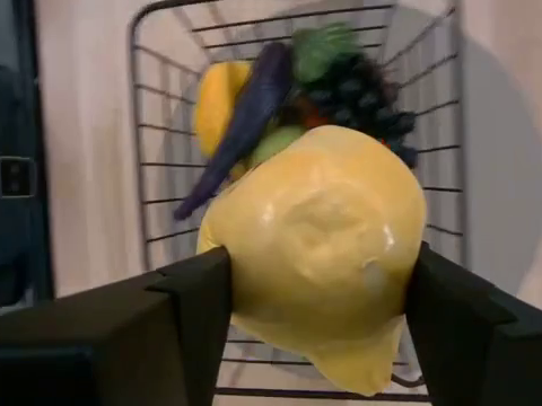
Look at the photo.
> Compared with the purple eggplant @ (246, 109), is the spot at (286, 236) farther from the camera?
nope
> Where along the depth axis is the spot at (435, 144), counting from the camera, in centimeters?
34.7
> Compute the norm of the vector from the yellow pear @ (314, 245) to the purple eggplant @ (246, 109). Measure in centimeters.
21.8
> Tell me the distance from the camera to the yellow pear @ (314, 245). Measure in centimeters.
9.3
